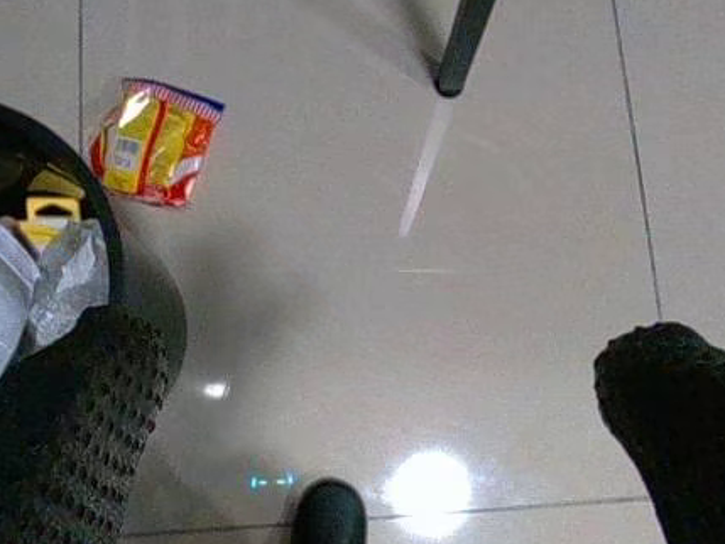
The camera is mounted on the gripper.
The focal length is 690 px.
Operator: Can you tell how far the surface at (x=631, y=95) is from the camera? Measure in m.
Robot: 0.707 m
Operator: What is the direct line distance between the surface at (x=707, y=7) and the surface at (x=470, y=225)? Measure in m.
Robot: 0.342 m
Operator: distance camera the surface at (x=707, y=208)
Measure in m.
Robot: 0.688 m
Operator: Can you tell how far the surface at (x=411, y=12) is from the camera? Measure in m.
Robot: 0.718 m
Operator: What distance is the surface at (x=666, y=387) from the camera at? Measure in m.
Robot: 0.087 m
Operator: What is the distance between the camera and the surface at (x=352, y=203)? Measure in m.
Robot: 0.683 m
